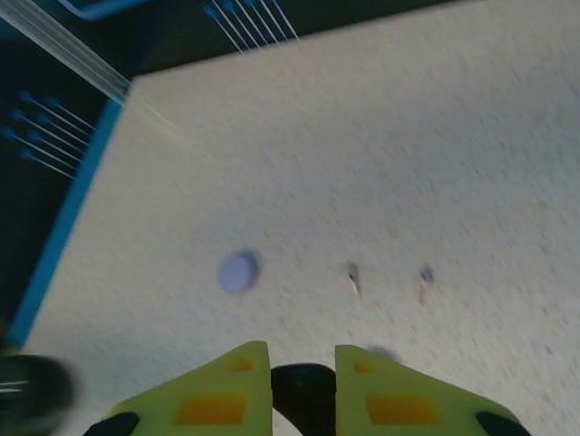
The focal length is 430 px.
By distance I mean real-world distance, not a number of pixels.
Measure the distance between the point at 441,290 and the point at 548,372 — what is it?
0.348 ft

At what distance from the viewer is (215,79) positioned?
0.71 m

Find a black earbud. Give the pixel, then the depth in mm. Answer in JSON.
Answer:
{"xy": [308, 401], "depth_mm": 90}

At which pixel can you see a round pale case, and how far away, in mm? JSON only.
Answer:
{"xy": [240, 271], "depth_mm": 501}

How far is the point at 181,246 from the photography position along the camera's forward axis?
59.4 centimetres

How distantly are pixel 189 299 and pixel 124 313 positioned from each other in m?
0.12

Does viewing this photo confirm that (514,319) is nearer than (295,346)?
Yes

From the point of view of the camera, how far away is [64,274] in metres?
0.70

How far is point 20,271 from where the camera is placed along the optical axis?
2.442 feet

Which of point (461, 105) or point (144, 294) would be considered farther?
point (144, 294)

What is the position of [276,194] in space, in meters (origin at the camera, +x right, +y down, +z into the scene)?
(-0.016, -0.030, 0.546)

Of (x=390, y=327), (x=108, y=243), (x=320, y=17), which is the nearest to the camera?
(x=390, y=327)

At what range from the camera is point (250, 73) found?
2.205ft

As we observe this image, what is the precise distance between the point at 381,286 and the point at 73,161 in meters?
0.67

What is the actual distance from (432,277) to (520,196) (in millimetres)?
114

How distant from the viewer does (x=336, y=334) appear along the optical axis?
0.43 m

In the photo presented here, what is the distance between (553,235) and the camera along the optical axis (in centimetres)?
37.0

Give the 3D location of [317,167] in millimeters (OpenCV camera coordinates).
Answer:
(34, -63, 532)

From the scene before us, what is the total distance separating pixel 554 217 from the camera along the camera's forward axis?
37.6 cm
